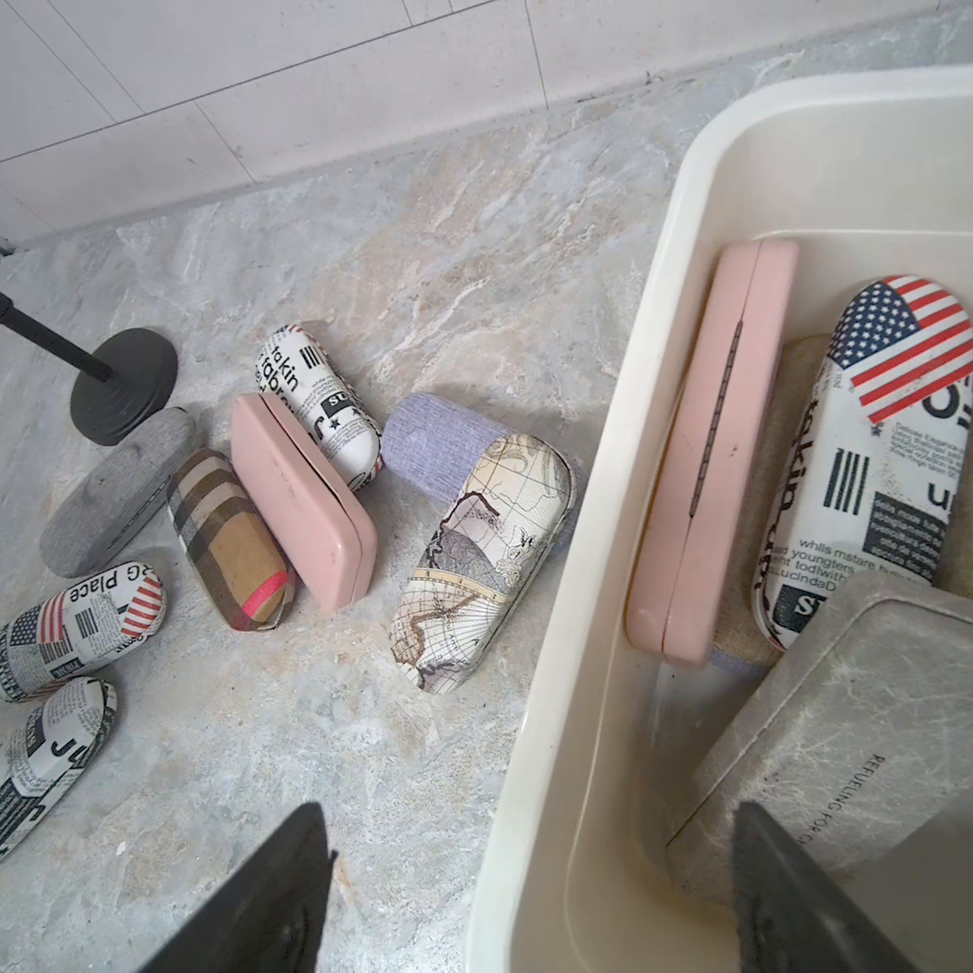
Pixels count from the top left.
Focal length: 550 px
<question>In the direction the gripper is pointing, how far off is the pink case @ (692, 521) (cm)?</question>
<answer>11.0 cm</answer>
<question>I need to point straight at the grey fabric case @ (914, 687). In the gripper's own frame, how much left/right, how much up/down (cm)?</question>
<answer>12.6 cm to the right, then 3.7 cm down</answer>
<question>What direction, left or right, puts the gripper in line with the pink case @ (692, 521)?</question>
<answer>Right</answer>
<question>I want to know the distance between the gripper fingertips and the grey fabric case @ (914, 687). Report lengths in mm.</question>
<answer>150 mm</answer>
